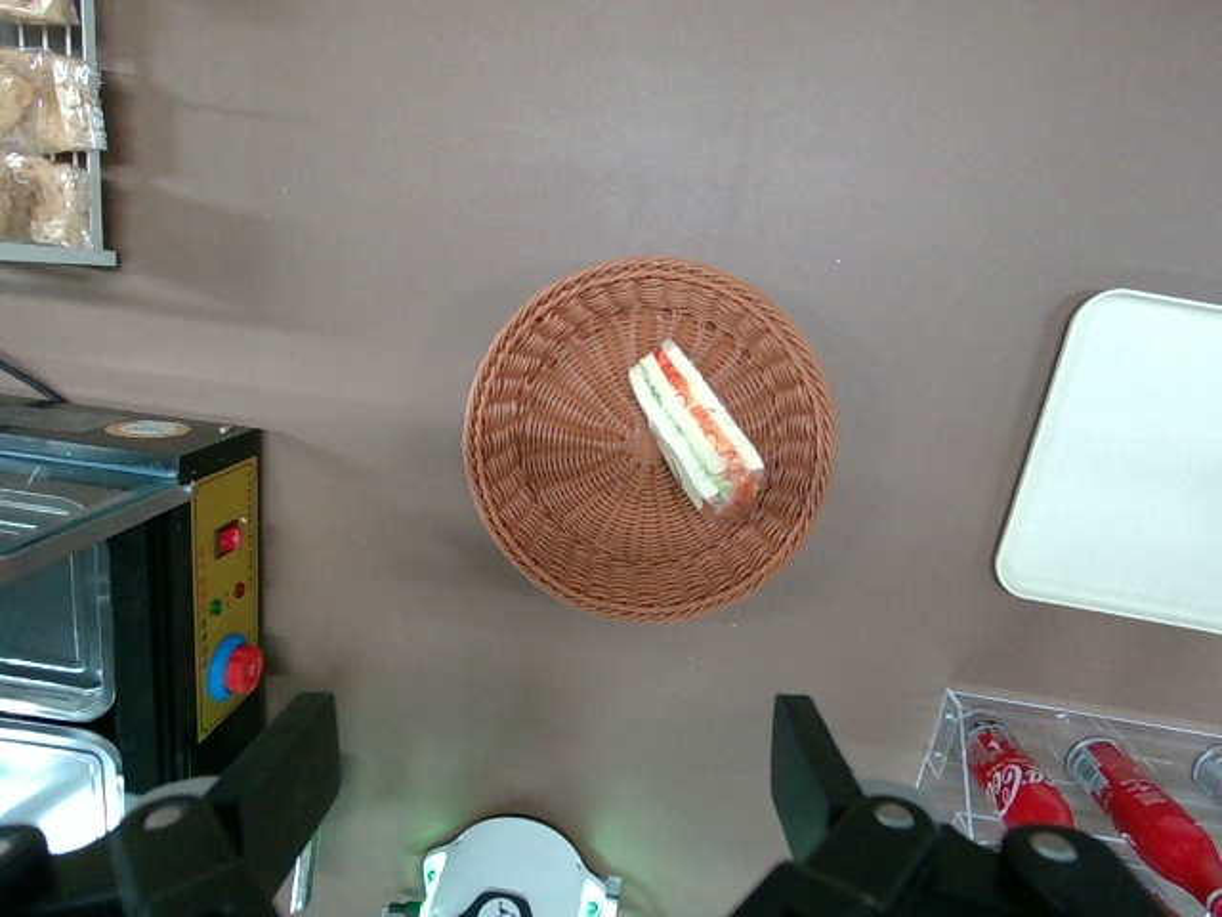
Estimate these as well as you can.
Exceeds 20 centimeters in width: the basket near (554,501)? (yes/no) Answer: yes
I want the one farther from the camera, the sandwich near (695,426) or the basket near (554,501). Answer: the basket
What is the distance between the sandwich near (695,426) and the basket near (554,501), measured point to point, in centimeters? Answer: 16.3 centimeters
